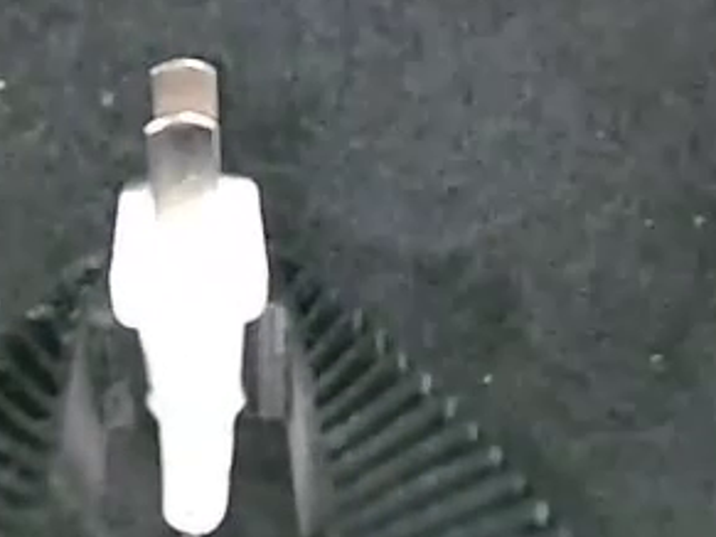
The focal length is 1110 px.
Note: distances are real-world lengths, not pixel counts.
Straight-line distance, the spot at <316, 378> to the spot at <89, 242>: 3 centimeters.
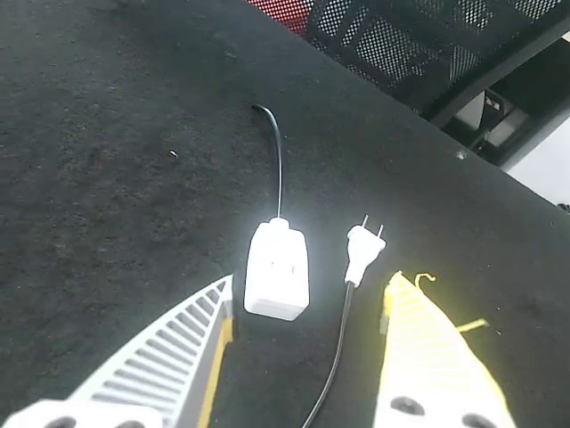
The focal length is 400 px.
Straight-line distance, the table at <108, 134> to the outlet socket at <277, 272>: 14 centimeters.
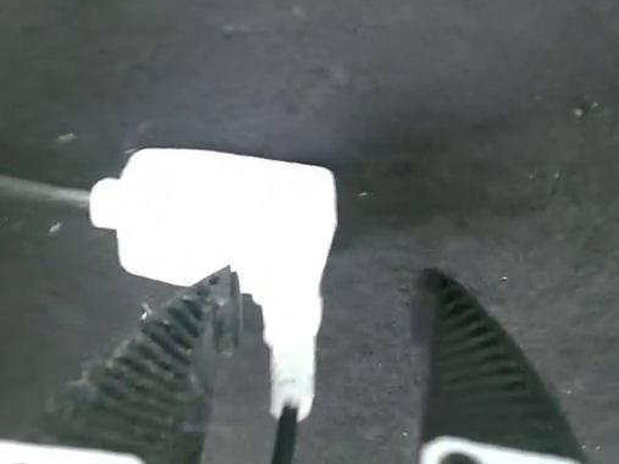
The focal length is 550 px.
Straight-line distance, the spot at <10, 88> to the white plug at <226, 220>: 6 centimeters.
